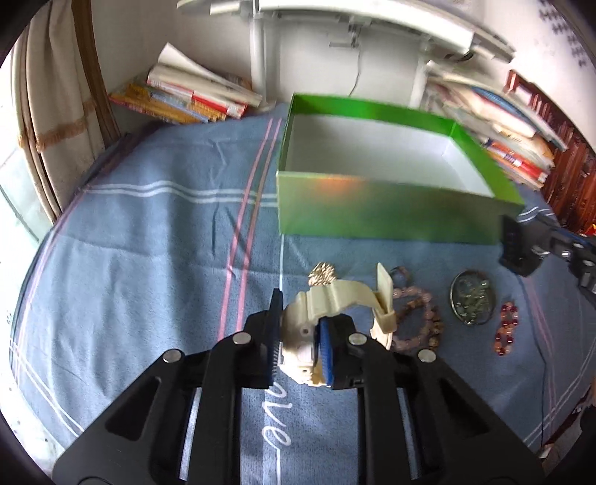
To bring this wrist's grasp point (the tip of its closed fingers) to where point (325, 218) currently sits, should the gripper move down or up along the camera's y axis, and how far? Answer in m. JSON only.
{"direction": "up", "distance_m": 0.051}

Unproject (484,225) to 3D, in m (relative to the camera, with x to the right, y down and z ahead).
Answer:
(0.202, -0.012, 0.188)

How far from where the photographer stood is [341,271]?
196 mm

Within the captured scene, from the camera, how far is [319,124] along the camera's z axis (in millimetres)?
316

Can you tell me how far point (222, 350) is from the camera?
0.230 ft

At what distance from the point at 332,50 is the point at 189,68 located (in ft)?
1.010

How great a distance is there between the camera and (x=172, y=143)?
0.336 m

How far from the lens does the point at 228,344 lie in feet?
0.242

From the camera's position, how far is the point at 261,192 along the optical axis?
0.256 m

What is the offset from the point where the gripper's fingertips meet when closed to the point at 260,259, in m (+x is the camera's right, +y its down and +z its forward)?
(-0.033, -0.015, 0.072)

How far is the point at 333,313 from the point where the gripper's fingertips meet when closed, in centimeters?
3.7

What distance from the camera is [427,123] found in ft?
0.963

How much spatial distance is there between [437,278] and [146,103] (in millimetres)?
552

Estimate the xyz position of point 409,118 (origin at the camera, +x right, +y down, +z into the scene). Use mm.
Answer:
(173, -184, 292)

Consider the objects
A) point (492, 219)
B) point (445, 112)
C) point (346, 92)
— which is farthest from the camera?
point (346, 92)

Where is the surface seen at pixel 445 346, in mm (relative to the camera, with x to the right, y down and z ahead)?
(126, 93, 149)

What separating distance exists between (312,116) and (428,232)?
0.758 feet

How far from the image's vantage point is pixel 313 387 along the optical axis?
13.6cm

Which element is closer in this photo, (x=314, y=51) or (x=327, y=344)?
(x=327, y=344)

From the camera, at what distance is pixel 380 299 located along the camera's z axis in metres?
0.121

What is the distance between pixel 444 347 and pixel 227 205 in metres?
0.258

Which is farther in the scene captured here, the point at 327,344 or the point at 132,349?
the point at 132,349

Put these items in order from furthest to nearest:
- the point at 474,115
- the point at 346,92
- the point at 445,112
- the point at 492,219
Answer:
the point at 346,92, the point at 445,112, the point at 474,115, the point at 492,219

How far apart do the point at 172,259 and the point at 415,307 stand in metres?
0.225

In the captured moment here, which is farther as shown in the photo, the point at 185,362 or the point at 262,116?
the point at 262,116

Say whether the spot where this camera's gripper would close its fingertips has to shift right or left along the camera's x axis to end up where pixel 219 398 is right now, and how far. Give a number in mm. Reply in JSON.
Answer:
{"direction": "left", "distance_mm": 21}

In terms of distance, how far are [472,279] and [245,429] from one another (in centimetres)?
24.8
